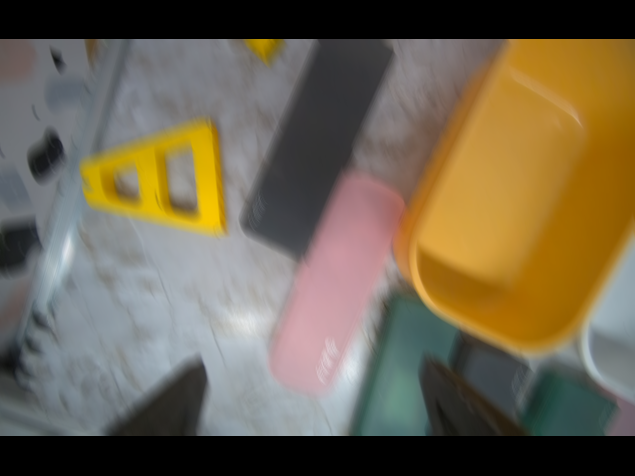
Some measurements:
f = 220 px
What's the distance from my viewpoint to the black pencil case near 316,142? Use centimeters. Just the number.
20.3
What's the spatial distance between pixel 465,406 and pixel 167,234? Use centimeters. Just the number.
26.0
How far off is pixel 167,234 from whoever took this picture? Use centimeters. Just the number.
22.8
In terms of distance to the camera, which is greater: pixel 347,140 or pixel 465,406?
pixel 347,140
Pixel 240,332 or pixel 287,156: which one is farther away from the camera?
pixel 240,332
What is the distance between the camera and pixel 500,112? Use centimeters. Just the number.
22.8
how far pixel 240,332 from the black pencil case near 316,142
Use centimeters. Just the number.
19.7
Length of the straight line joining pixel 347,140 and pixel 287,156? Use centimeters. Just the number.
5.7
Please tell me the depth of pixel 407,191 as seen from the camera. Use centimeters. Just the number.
23.5
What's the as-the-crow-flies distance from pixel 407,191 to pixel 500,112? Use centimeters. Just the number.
11.9
